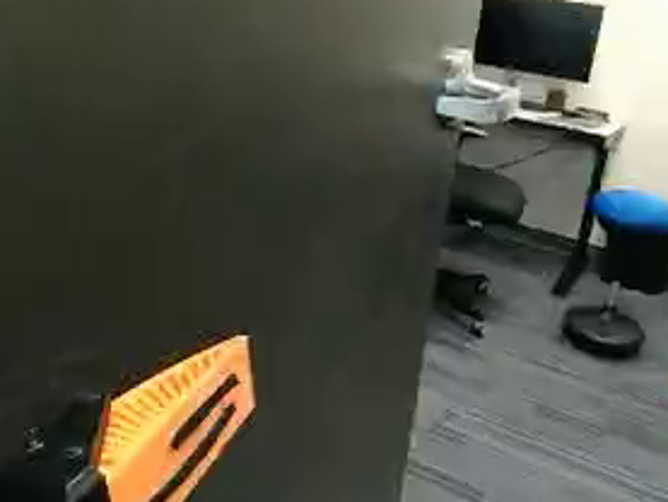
**camera distance: the blue stool at [640, 213] less than pixel [596, 117]?**
Yes

**Estimate the camera's range to pixel [452, 498]. In m, please.**
1.40 meters

**Camera-to-pixel [153, 343] range? In m, please.**
0.30 meters

**Depth reading at pixel [502, 20]? In m, please.**
2.65 meters

